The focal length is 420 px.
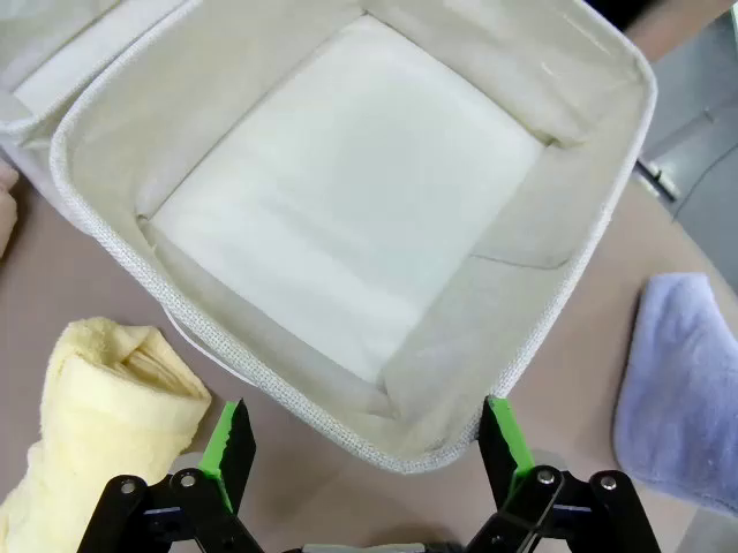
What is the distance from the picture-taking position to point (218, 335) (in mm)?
126

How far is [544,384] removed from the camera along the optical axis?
28.4 cm

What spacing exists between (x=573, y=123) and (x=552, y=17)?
0.084 m

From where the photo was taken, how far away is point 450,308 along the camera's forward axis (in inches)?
10.01

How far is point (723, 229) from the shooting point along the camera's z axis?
4.582 ft

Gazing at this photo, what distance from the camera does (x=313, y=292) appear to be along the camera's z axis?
10.48 inches

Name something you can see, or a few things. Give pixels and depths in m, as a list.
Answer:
- yellow roll (97, 425): 0.162 m
- light blue towel (685, 387): 0.219 m

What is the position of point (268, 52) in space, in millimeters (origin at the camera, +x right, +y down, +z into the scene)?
(-68, -156, 245)

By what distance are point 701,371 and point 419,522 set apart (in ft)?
0.710

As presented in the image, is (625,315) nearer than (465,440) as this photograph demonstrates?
No

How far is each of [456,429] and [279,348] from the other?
5.44 inches

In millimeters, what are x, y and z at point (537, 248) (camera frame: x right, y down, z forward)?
(89, -20, 209)

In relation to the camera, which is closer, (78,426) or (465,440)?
(465,440)

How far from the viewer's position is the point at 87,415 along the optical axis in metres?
0.161

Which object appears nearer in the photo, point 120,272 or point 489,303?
point 489,303

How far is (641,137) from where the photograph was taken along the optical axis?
177 mm

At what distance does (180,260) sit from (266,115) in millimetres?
123

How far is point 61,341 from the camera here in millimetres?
170
